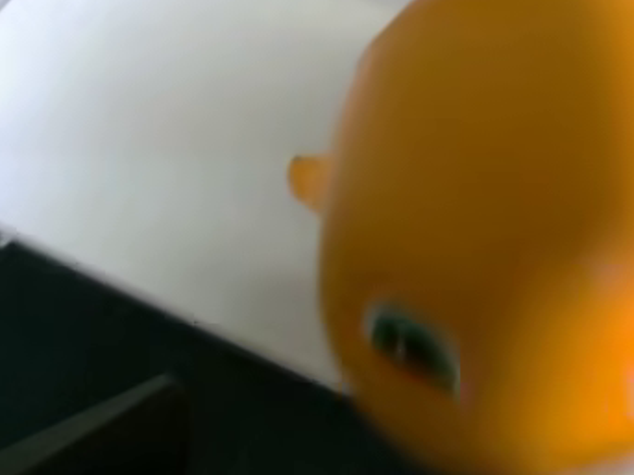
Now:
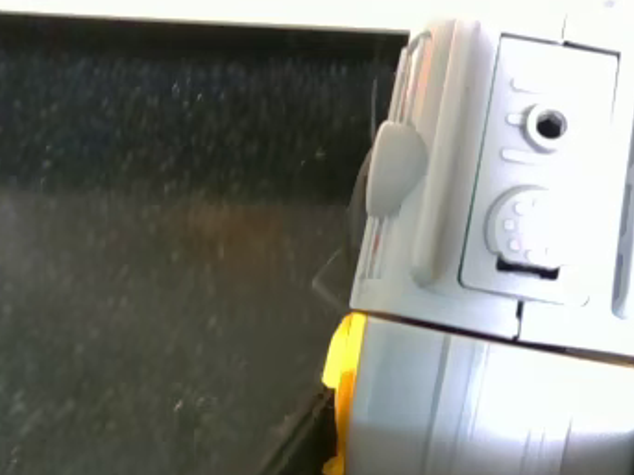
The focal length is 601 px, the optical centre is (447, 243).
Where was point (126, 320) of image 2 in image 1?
out of view
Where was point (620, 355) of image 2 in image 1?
moved
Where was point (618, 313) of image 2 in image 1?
moved
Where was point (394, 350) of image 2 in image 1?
moved
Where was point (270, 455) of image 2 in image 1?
on the gripper
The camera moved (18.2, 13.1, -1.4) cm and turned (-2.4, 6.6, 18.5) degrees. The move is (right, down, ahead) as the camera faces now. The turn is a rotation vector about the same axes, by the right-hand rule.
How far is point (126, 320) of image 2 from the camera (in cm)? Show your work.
In image 1: out of view, so can't triangulate
Depth ≈ 24.2 cm
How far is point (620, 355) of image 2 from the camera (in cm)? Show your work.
In image 1: it moved, so can't triangulate
Depth ≈ 8.4 cm
